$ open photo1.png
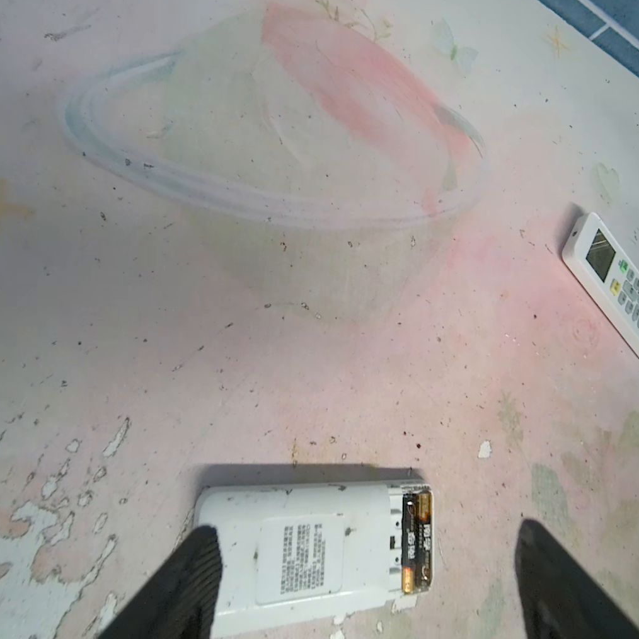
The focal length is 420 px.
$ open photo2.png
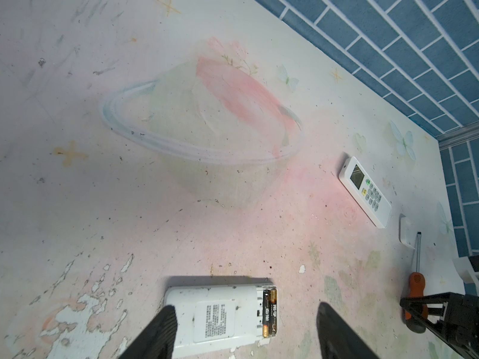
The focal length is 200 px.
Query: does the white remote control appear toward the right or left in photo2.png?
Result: right
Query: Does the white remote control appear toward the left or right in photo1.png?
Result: right
